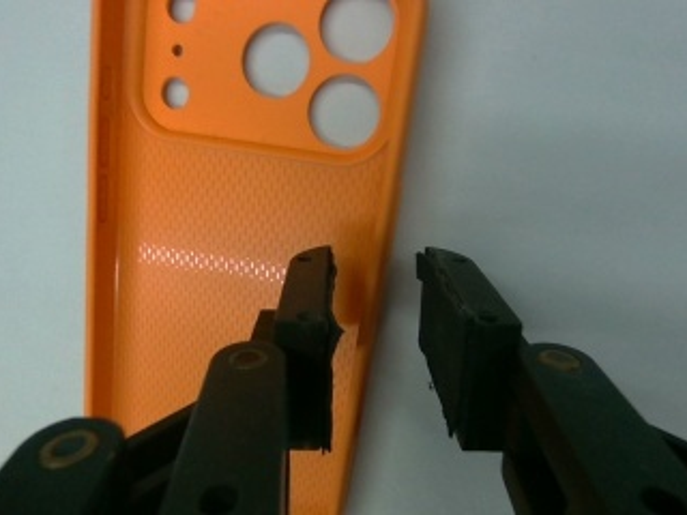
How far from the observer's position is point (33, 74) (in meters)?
0.13

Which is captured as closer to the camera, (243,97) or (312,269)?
(312,269)

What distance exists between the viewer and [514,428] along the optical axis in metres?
0.07

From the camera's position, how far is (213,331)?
0.414 ft

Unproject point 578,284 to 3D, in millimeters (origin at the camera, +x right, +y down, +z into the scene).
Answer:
(53, 6, 106)

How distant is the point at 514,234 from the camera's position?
10.7 cm

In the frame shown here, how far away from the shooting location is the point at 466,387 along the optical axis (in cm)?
6.9

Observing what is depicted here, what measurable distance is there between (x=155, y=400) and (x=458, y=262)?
99mm

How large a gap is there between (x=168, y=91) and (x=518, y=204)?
3.55 inches

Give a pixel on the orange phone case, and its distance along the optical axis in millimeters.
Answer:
(207, 194), 119 millimeters

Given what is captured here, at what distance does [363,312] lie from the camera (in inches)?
4.46

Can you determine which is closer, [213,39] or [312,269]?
[312,269]

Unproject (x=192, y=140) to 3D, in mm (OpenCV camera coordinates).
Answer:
(-38, -29, 116)

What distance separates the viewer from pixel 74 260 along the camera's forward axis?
135 millimetres

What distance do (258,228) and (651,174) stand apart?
0.09 m

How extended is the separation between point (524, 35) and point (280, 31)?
0.06 meters

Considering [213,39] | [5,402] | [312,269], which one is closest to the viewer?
[312,269]

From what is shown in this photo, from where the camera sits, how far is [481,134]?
0.10 m
